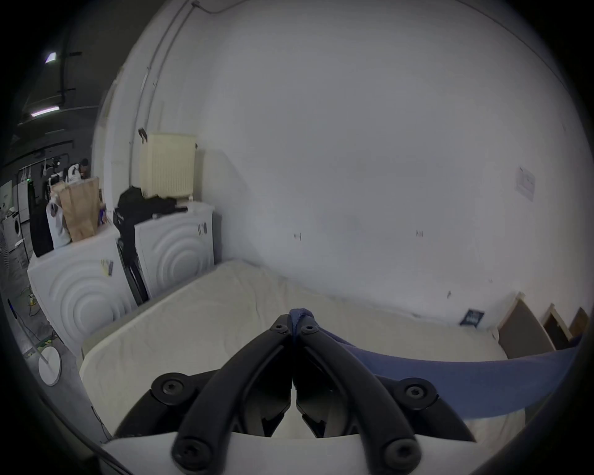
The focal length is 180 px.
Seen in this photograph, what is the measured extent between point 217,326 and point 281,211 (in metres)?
0.694

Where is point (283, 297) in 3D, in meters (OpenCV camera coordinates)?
(-0.070, 0.301, 0.864)

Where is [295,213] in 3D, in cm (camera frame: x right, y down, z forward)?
(-1.1, -13.8, 98.5)

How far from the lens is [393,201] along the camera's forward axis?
29.75 inches

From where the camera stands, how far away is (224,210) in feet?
3.950

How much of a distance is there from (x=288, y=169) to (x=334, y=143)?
289mm

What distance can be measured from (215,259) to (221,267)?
45.5cm

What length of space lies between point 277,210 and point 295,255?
289mm

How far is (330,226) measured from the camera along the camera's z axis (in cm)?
92.1

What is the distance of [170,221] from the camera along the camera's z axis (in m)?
0.798

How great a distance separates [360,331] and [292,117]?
1149mm

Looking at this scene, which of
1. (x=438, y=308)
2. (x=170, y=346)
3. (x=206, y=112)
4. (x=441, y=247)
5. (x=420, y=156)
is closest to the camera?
(x=170, y=346)

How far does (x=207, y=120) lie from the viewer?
3.520 ft

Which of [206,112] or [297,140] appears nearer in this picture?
[297,140]

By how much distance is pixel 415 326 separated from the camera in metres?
0.729

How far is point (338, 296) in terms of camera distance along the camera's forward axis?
970 millimetres

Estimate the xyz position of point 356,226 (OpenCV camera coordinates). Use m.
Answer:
(0.304, -0.061, 0.865)

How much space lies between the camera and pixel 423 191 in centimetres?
68.0

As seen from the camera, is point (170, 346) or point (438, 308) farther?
point (438, 308)

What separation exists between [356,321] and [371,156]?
0.799 meters

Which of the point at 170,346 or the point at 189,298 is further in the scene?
the point at 189,298

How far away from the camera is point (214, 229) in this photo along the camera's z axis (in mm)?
1310

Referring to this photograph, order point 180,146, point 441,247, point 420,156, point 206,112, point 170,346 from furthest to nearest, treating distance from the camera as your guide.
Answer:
point 206,112 > point 180,146 > point 441,247 > point 420,156 > point 170,346
